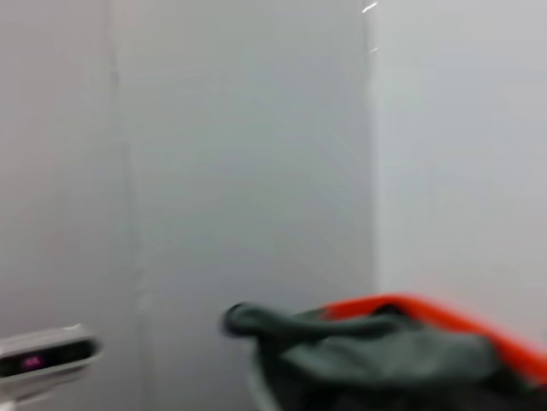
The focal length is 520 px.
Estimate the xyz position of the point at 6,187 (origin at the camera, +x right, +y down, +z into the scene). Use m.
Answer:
(-0.362, -0.025, 0.693)

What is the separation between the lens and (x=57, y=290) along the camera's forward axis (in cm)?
72.8

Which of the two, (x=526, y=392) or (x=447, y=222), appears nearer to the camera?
(x=526, y=392)

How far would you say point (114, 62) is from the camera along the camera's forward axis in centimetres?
72.5

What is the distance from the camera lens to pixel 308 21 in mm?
811

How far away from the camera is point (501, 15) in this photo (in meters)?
0.548

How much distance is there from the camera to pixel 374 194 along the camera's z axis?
85.3 cm

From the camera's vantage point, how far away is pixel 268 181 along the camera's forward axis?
81.4cm

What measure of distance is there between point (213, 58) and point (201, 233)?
26.1 cm

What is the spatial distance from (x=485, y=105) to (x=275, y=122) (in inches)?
12.89

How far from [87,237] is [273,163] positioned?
0.966 feet

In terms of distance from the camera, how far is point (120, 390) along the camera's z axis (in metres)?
0.771

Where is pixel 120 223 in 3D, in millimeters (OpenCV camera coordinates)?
(-228, 25, 748)

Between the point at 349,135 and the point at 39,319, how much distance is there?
1.762 ft

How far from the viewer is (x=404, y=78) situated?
73.6cm

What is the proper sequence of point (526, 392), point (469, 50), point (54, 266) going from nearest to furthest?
point (526, 392), point (469, 50), point (54, 266)

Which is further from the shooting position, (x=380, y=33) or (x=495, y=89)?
(x=380, y=33)

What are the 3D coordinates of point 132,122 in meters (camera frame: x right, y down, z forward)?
(-0.208, -0.119, 0.741)

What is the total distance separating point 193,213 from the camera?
2.564ft

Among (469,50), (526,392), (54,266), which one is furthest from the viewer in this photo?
(54,266)

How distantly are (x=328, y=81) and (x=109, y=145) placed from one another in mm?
351

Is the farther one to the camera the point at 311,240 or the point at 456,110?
the point at 311,240

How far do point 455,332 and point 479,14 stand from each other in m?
0.367
